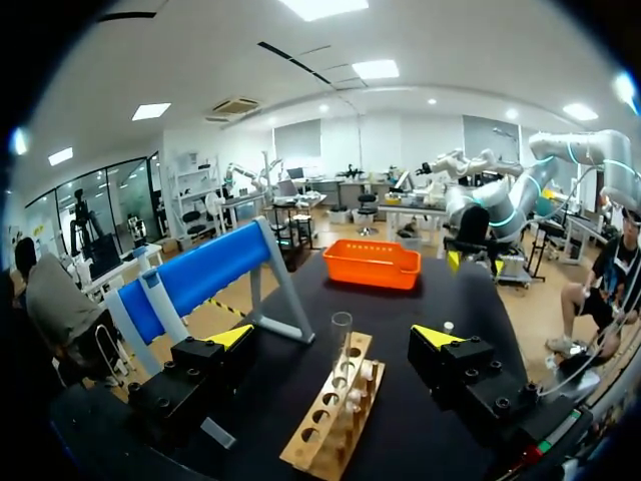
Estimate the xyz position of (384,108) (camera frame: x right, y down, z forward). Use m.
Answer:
(1.261, -3.357, 4.100)

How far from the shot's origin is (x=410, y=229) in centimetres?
263.9

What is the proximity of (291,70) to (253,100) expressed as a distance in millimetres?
1340

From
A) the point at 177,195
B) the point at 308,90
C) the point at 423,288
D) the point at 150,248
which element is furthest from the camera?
the point at 177,195

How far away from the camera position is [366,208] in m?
3.676

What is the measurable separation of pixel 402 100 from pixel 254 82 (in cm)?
290.2

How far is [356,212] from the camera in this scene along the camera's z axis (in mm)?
3687

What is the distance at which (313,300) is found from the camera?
583 mm

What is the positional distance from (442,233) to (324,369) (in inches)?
66.74

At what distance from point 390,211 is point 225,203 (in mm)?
2282

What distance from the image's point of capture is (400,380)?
0.323 metres

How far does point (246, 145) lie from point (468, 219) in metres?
6.087

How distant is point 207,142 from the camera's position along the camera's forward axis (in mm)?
3965

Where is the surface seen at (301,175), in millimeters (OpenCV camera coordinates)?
(-815, -2131, 5760)

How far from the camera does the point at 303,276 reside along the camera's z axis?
27.92 inches

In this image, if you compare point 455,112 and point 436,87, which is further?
point 455,112

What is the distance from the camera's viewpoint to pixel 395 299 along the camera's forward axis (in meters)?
0.557

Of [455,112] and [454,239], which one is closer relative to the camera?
[454,239]

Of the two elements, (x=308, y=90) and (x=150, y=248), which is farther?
(x=308, y=90)

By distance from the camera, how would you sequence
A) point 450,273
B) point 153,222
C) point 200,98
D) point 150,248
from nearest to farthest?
point 450,273
point 150,248
point 200,98
point 153,222

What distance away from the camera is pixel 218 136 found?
13.773 ft

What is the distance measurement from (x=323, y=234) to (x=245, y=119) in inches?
129.53

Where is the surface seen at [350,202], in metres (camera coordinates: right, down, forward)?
(0.388, -0.957, 4.177)
